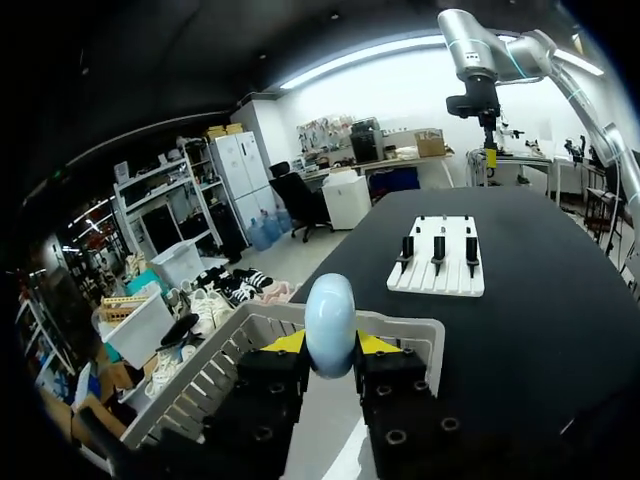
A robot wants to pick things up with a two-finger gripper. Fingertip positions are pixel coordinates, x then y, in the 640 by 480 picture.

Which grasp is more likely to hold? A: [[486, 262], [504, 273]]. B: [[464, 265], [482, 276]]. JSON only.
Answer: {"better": "B", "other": "misses"}

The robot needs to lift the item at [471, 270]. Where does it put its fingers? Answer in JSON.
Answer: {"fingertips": [[455, 268], [489, 275]]}

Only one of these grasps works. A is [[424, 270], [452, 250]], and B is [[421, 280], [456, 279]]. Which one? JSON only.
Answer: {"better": "A", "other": "misses"}

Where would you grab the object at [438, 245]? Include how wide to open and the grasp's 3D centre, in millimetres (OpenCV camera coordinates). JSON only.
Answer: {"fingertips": [[427, 259], [450, 260]], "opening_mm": 43, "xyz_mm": [180, 14, 335]}

